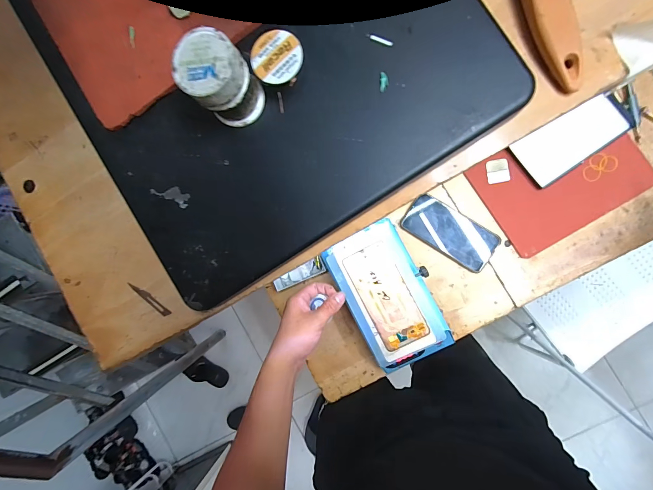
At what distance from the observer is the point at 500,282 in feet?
1.874

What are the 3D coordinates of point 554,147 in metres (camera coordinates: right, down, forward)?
(0.380, -0.164, 0.528)

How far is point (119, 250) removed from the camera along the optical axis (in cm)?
24.0

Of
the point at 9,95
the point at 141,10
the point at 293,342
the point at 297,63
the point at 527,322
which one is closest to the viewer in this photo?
the point at 297,63

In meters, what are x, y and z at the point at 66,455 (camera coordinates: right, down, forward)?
(-0.532, 0.431, 0.648)

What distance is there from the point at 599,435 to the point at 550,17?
5.167 feet

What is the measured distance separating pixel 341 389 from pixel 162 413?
123.0 centimetres

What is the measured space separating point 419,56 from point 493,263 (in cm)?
47.8

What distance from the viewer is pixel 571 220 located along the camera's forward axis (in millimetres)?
550

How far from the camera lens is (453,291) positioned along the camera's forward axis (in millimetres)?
586

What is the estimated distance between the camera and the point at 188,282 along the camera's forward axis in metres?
0.211

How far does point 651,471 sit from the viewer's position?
1131 mm

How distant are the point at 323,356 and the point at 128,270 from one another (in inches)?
17.82

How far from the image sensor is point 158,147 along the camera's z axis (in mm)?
211

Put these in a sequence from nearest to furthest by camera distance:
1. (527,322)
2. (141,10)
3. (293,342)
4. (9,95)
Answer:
(141,10), (9,95), (293,342), (527,322)

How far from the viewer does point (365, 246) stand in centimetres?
47.4

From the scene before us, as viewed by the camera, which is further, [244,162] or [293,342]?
[293,342]

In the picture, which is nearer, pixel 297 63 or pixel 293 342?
pixel 297 63

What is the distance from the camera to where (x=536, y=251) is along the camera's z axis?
0.558 m

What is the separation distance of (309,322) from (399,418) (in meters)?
0.201

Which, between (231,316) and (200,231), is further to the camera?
(231,316)

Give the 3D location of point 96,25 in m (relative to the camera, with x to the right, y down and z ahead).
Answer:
(-0.151, -0.144, 0.208)

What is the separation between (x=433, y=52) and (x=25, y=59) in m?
0.313
